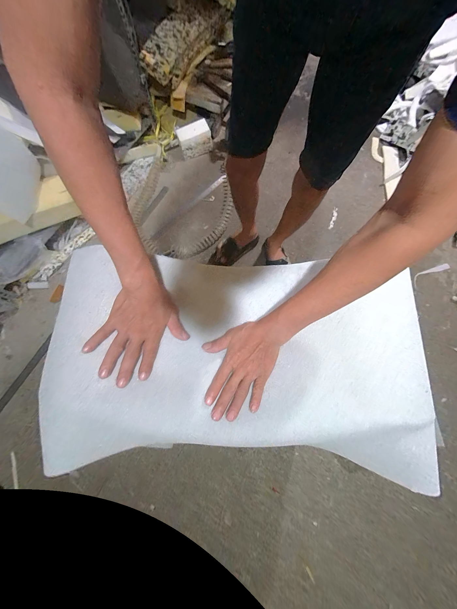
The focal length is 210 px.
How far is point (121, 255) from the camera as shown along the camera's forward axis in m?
0.298

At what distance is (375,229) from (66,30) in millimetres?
341

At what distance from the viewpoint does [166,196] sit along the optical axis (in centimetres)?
116.0

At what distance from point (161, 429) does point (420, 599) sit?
47.51 inches

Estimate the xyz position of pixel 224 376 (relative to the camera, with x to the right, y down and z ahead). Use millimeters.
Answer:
(-7, 121, 348)

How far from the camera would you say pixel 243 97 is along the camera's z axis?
47.7 centimetres

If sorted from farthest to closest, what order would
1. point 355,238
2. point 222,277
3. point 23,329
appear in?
point 23,329, point 222,277, point 355,238

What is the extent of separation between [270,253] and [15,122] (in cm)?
116.5

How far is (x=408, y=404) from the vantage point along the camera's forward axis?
312 mm

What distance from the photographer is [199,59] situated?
1.101 m

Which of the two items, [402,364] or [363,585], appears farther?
[363,585]

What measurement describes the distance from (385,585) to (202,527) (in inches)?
26.47

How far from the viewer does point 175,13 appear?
92.7 cm

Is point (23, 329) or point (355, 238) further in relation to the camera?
point (23, 329)

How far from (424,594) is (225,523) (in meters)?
0.725

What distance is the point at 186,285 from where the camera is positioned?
0.422 m

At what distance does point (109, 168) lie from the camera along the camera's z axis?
25.1cm

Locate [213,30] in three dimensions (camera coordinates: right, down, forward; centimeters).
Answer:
(-7.8, -145.0, 108.9)

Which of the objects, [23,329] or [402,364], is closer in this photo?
[402,364]

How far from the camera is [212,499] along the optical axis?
79.4 centimetres

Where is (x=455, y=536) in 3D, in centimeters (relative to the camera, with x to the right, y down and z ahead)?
(84.8, 86.6, 77.1)

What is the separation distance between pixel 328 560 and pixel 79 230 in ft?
5.813

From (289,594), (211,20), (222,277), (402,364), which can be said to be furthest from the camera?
(211,20)
